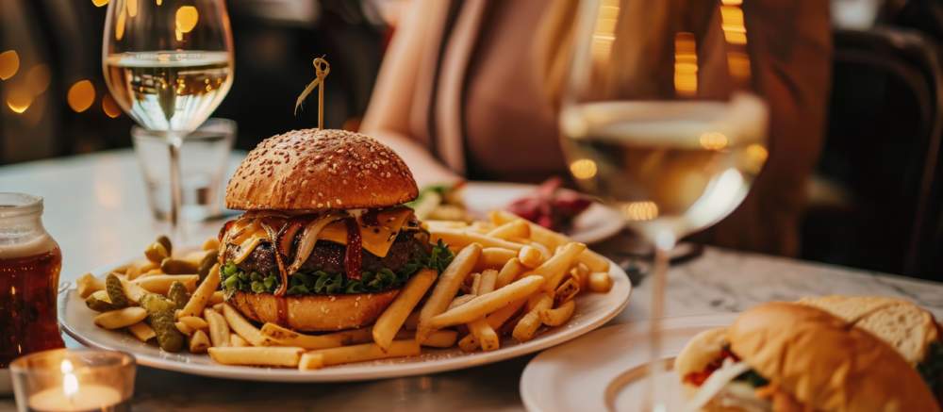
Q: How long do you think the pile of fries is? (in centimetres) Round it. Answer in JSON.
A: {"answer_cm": 29}
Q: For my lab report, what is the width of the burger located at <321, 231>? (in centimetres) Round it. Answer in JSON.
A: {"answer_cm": 11}
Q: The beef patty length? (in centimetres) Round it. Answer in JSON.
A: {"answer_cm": 11}
